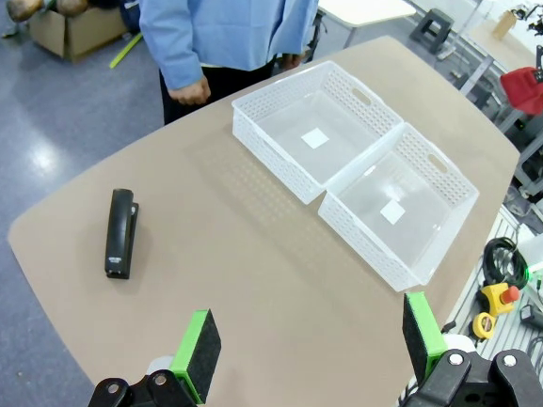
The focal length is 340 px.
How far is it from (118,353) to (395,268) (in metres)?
0.416

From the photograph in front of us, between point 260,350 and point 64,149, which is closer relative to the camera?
point 260,350

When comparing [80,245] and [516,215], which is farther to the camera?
[516,215]

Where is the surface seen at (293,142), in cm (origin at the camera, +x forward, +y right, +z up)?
(64.3, 4.1, 11.7)

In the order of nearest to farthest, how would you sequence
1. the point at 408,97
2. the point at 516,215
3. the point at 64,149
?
the point at 408,97
the point at 64,149
the point at 516,215

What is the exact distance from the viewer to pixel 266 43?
0.707 meters

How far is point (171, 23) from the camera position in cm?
57.6

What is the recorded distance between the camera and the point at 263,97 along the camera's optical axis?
0.611m

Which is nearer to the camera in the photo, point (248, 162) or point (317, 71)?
point (248, 162)

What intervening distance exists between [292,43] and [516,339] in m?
0.969

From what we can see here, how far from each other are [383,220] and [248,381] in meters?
0.366

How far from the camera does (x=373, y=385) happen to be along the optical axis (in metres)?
0.440

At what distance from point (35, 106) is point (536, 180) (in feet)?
11.135

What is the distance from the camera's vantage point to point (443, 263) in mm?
587

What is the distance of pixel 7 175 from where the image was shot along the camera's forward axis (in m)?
1.362

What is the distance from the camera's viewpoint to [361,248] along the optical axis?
533 millimetres

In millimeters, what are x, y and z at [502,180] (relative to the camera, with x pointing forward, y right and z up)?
(782, 626, 66)

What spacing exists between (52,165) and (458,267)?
172.8 cm

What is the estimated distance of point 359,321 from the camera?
0.490 m

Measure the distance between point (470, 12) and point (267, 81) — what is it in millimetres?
3579

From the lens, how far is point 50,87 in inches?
67.07

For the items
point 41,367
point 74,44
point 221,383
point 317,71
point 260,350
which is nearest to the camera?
point 221,383

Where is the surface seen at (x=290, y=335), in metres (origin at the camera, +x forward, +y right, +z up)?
(0.456, 0.026, -0.185)
